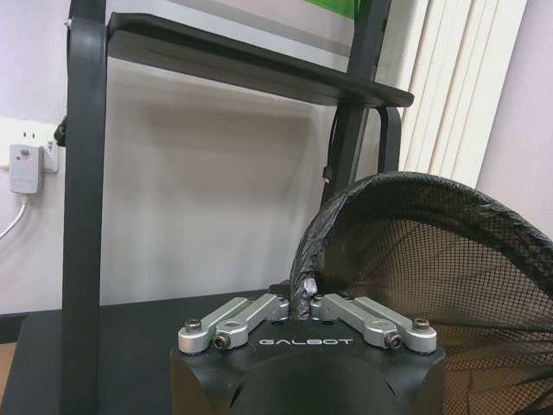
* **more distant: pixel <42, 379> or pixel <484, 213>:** pixel <42, 379>
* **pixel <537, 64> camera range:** 87 centimeters
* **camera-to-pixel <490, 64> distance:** 86 centimeters
